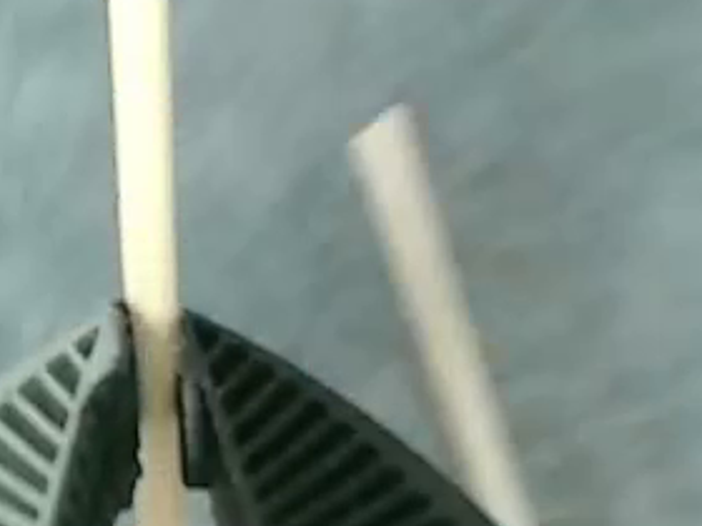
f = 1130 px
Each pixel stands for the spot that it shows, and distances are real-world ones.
Give me the direct distance from the spot at x=53, y=61 to the spot at x=582, y=113. No need to be exact.
About 4 inches apart.

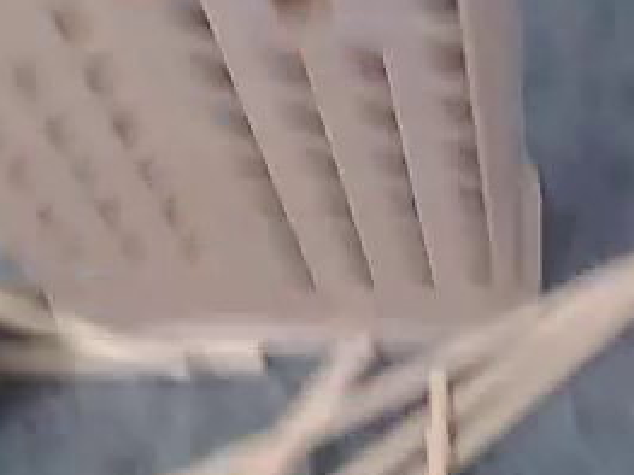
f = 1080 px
Give me the direct distance from the spot at x=116, y=459 to the spot at x=502, y=201. No need to be exact.
About 5 inches apart.

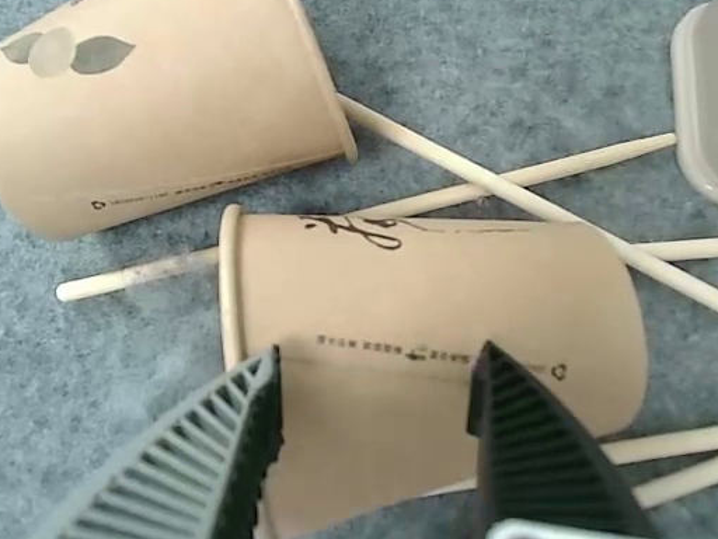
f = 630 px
Give me the direct distance from the spot at x=593, y=289 to the spot at x=131, y=396. No need to be exact.
About 5 inches apart.

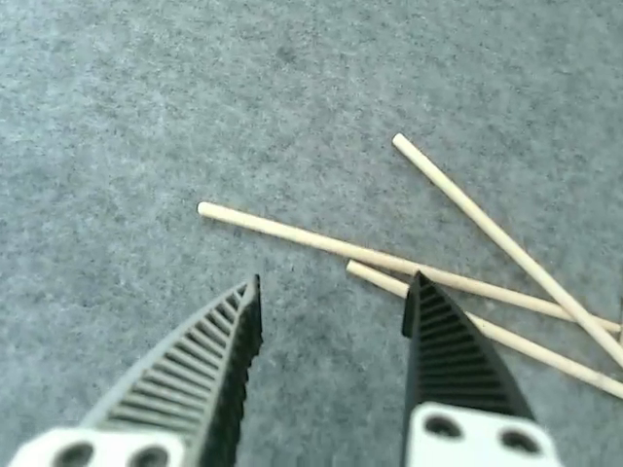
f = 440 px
Give me the direct distance from the spot at x=382, y=152 to the spot at x=52, y=217. No need to be exact.
About 6 inches apart.

